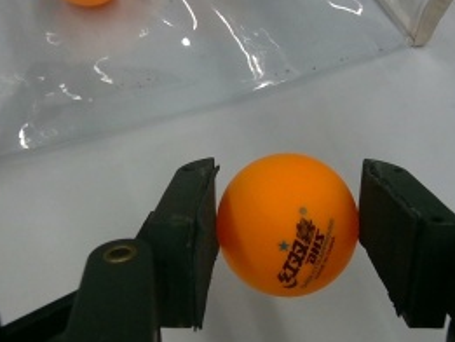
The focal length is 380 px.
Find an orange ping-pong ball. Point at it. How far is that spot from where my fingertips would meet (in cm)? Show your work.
Where the fingertips would meet: at (287, 189), depth ≈ 11.2 cm
Orange ping-pong ball: at (288, 220), depth ≈ 7.6 cm
Ahead = object depth - fingertip depth = 7.6 - 11.2 = -3.6 cm
Right of the fingertips ≈ -0.3 cm
Down from the fingertips ≈ 0.4 cm
Straight-line distance = √(ahead² + right² + down²) = √((-3.6)² + (-0.3)² + 0.4²) = 3.6 cm
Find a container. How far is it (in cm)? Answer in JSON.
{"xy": [194, 44], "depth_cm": 19.9}
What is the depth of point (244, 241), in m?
0.080
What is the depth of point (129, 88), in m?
0.182
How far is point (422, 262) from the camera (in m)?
0.070
